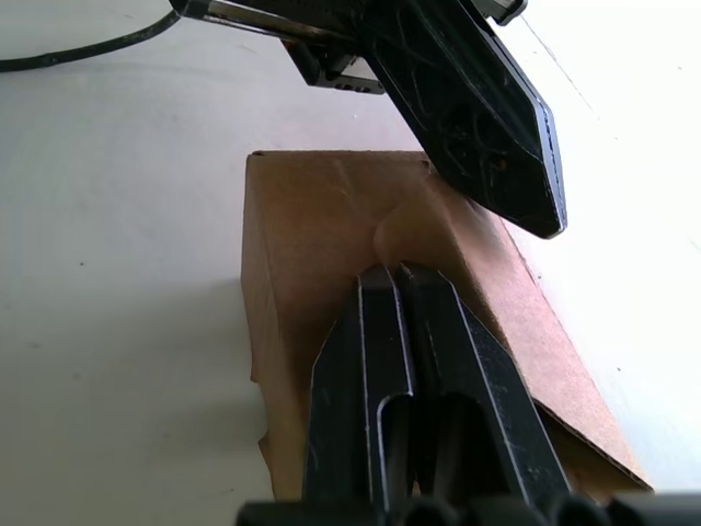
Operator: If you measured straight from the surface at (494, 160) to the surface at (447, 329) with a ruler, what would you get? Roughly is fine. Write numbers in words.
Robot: Five centimetres
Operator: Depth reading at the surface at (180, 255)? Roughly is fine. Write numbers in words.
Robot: Fifteen centimetres
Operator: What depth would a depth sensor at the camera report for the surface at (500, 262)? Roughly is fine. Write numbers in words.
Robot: Ten centimetres
